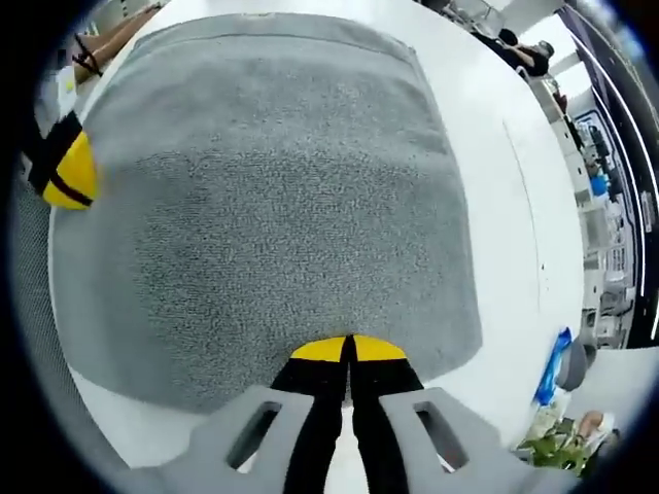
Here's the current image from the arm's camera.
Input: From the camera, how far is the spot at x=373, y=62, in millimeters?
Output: Approximately 160 millimeters.
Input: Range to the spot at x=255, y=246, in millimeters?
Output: Approximately 107 millimeters.
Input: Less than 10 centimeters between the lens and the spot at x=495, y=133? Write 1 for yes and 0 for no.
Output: 0
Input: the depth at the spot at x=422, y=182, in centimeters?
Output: Approximately 15.0 centimeters.
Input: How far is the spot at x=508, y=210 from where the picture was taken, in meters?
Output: Approximately 0.191 meters.
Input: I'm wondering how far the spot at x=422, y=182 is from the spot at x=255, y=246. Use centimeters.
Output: Approximately 12.2 centimeters.
